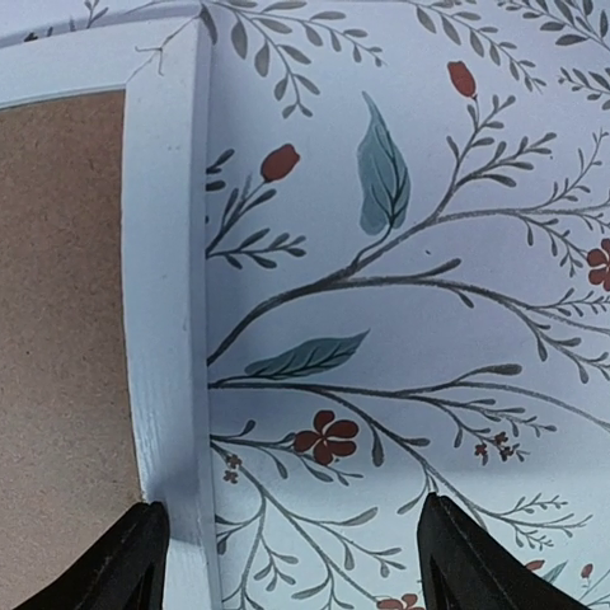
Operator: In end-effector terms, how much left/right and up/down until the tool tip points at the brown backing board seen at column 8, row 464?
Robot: 8.1 centimeters left and 0.3 centimeters up
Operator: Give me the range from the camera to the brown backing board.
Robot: roughly 10.0 centimeters
